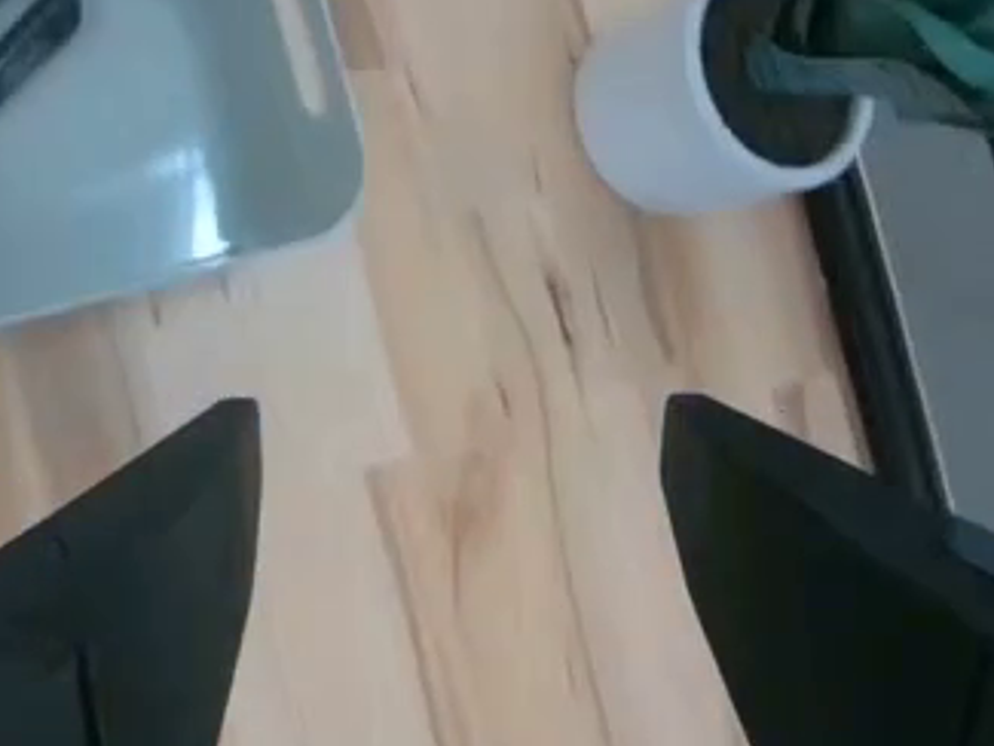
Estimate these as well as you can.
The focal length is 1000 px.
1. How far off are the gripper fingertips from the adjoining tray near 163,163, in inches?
10.4
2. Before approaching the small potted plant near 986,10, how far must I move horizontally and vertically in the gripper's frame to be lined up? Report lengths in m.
0.180 to the right, 0.022 up
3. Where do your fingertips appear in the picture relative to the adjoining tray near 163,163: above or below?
below
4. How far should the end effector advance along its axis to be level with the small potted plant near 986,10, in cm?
21.5
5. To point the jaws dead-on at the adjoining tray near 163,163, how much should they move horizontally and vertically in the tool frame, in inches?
3.3 to the left, 1.4 down
